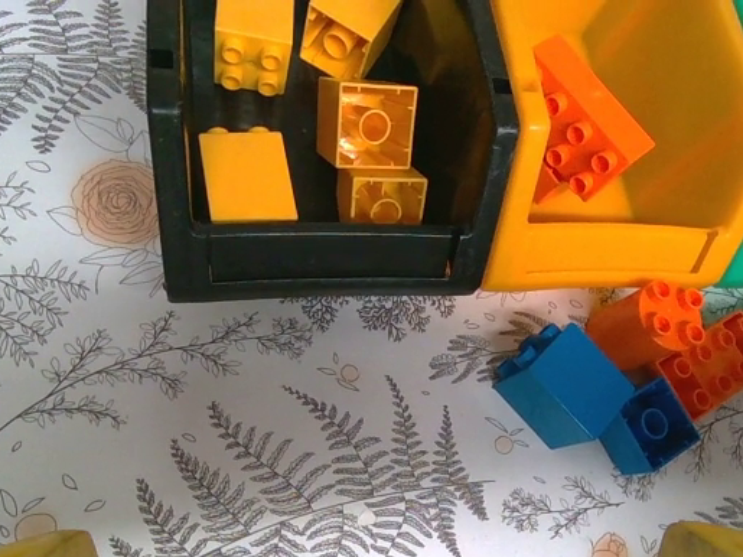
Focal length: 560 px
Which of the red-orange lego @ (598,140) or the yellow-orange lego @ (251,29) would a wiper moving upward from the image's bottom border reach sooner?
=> the red-orange lego
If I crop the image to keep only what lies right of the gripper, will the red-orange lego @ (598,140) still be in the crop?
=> yes
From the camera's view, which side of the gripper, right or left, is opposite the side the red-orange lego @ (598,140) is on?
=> left
